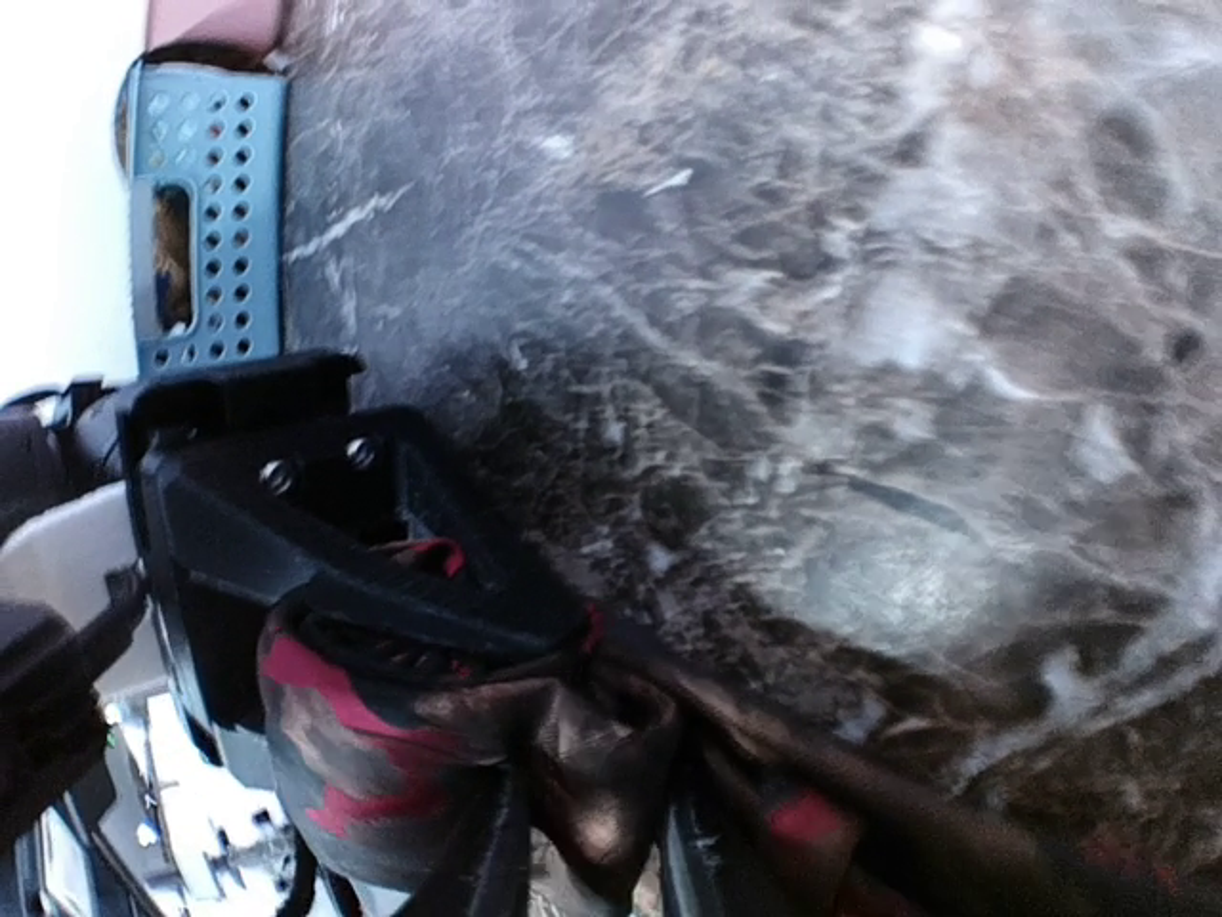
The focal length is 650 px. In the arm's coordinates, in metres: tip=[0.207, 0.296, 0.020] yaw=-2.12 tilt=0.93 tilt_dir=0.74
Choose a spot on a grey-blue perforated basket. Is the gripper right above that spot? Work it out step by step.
Grey-blue perforated basket: at (205, 125)
Spot straight below the gripper: (669, 753)
Error right in the picture ≈ -0.290 m
Error up in the picture ≈ 0.183 m
Picture right, in the arm's axes = (cos(yaw), sin(yaw)) = (cos(-2.12), sin(-2.12)) = (-0.522, -0.853)
Picture up, in the arm's axes = (-sin(yaw), cos(yaw)) = (0.853, -0.522)
Move = error right × picture right + error up × picture up = -0.290 × (-0.522, -0.853) + 0.183 × (0.853, -0.522) = (0.307, 0.152) m
Target = tip + move = (0.207, 0.296) + (0.307, 0.152) = (0.514, 0.448) m
Distance to move = √(0.307² + 0.152²) = 0.343 m
Lined up (within 0.02 m)? 0.343 ≥ 0.02, so no
